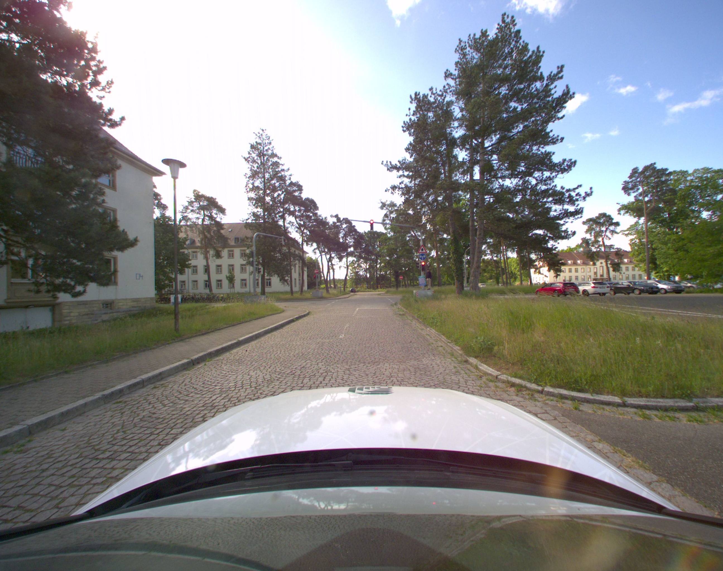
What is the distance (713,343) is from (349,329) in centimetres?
855

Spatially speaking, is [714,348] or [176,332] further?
[176,332]

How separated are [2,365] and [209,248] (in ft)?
221

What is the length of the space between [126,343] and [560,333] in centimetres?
1023

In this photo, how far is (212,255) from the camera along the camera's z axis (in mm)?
54531

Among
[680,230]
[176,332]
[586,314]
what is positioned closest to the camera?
[586,314]

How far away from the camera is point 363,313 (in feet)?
51.0

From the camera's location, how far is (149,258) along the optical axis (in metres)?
23.2

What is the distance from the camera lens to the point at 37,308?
15.6m

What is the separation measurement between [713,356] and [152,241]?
3126cm

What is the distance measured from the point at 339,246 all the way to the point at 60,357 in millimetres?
39721

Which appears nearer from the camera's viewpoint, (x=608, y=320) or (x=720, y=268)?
(x=608, y=320)

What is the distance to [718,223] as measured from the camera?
70.2ft

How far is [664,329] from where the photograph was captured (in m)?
4.81

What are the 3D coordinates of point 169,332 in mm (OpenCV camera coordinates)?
(-6069, 1469, 8319)

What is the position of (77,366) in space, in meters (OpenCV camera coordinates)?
(-5.58, 1.58, 5.22)

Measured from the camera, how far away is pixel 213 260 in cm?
6392

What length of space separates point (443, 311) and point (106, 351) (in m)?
9.87

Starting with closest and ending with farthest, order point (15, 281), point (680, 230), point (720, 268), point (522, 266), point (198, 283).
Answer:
point (15, 281)
point (720, 268)
point (680, 230)
point (198, 283)
point (522, 266)

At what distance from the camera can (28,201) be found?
732 centimetres

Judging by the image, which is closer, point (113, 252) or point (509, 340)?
point (509, 340)

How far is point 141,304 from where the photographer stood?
22183 mm

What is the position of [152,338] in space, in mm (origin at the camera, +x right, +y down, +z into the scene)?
(-5883, 1491, 7427)
